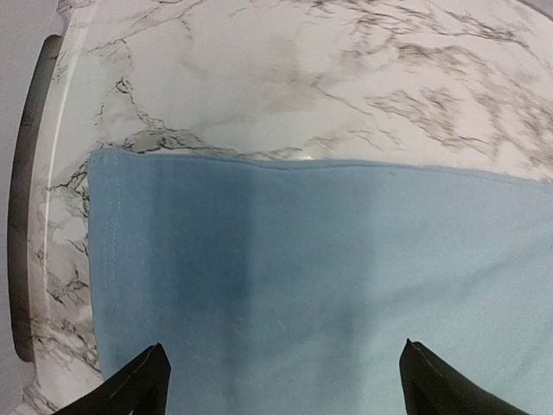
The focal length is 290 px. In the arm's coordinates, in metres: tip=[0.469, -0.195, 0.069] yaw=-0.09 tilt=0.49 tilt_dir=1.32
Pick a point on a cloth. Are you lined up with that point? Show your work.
Cloth: pixel (282, 280)
Where the gripper would land: (276, 318)
Offset right in the image ≈ 0.004 m
Offset up in the image ≈ 0.021 m
Image right, in the arm's axes = (cos(yaw), sin(yaw)) = (cos(-0.09), sin(-0.09)) = (0.996, -0.090)
Image up, in the arm's axes = (-sin(yaw), cos(yaw)) = (0.090, 0.996)
Move = offset right × image right + offset up × image up = 0.004 × (0.996, -0.090) + 0.021 × (0.090, 0.996) = (0.006, 0.021) m
Target = tip + move = (0.469, -0.195) + (0.006, 0.021) = (0.475, -0.174) m
Distance to move = √(0.006² + 0.021²) = 0.022 m
Lined up (within 0.02 m)? 0.022 ≥ 0.02, so no
